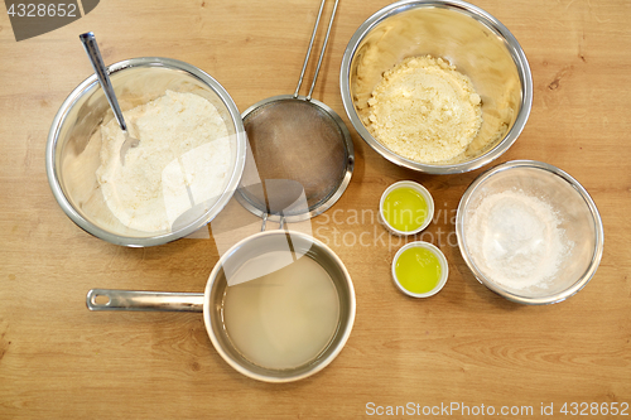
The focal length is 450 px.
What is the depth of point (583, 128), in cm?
63.8
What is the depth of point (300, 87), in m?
0.635
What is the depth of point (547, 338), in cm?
58.7
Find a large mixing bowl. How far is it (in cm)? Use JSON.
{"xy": [86, 145], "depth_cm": 58.3}
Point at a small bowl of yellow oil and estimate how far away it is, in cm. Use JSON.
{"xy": [419, 269], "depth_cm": 58.5}
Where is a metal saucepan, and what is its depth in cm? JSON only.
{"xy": [218, 293], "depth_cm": 52.2}
